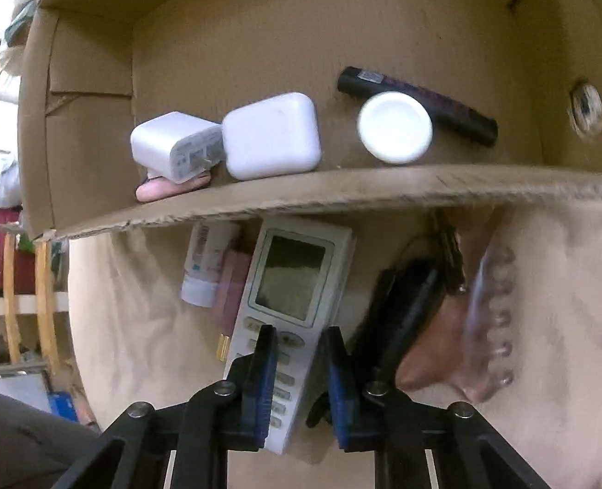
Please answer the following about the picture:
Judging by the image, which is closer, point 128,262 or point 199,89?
point 199,89

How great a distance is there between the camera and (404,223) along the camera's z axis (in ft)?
0.406

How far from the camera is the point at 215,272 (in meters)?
0.137

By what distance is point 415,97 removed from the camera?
111 millimetres

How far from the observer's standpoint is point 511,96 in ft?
0.342

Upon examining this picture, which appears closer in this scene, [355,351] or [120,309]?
[355,351]

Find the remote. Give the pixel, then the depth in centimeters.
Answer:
[293,275], 12.3 centimeters

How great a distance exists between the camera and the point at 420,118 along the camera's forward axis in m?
0.091

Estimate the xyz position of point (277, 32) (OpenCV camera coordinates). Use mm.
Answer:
(-14, -131, 139)

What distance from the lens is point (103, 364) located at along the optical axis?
0.204 meters

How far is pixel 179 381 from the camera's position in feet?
0.548

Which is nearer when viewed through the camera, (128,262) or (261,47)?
(261,47)

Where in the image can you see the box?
(349, 189)

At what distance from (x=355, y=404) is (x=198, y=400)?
0.046 meters

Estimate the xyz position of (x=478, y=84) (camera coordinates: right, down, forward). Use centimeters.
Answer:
(9.2, -8.6, 11.0)

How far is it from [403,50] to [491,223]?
10.1cm

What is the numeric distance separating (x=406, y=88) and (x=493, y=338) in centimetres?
12.4

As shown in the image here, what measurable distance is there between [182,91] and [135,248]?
0.123 metres

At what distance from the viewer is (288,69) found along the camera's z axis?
143 millimetres
